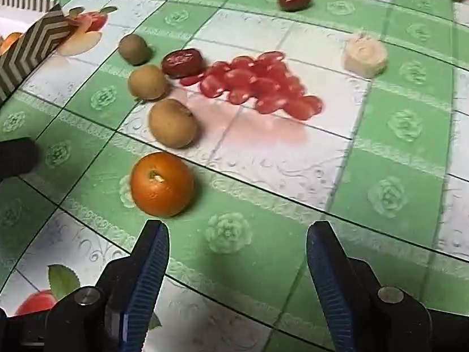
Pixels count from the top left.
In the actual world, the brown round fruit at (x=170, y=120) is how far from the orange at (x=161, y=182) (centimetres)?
Somewhere around 4.0 centimetres.

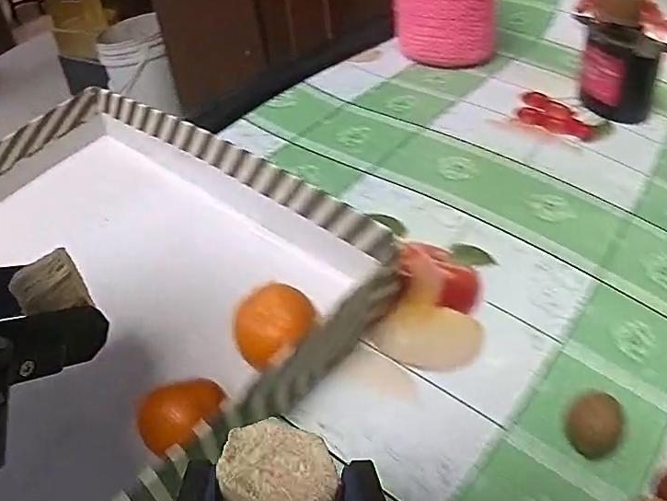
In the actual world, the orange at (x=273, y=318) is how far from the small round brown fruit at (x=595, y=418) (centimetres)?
Somewhere around 11.9 centimetres.

